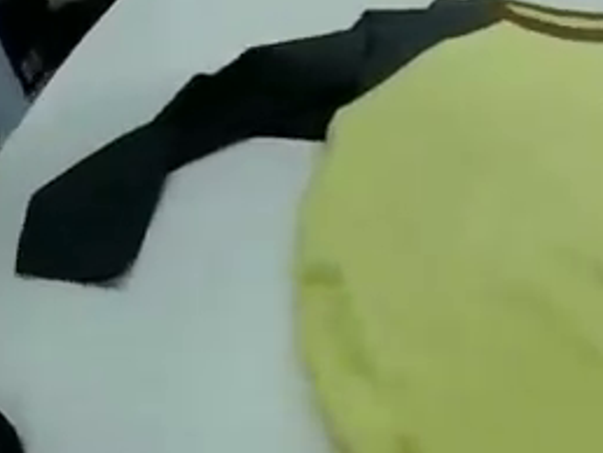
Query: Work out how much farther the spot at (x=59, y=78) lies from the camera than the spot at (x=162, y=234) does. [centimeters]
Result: About 16.0cm.
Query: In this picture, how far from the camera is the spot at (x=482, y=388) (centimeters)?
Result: About 17.3cm.
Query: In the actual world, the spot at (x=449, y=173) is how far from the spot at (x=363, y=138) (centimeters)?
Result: About 5.3cm.
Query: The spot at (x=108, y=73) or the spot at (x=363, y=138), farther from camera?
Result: The spot at (x=108, y=73).
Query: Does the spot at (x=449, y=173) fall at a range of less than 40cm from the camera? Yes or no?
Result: Yes.
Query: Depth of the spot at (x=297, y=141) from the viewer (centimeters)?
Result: About 28.6cm.
